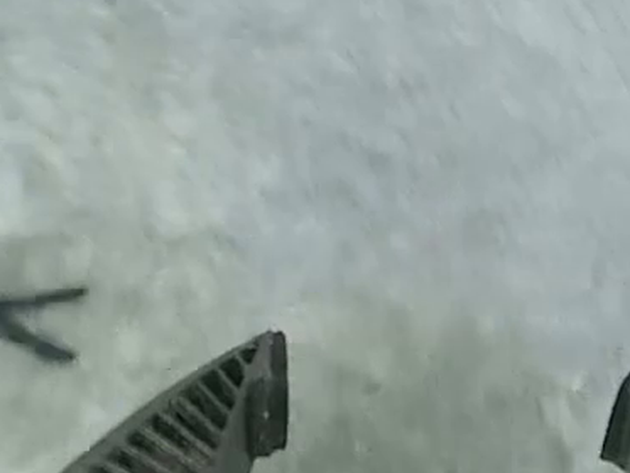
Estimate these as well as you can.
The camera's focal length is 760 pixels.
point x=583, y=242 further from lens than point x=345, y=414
yes
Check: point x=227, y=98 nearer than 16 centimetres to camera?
no
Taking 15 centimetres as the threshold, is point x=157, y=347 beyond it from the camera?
yes
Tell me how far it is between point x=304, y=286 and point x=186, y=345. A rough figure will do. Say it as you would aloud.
four centimetres
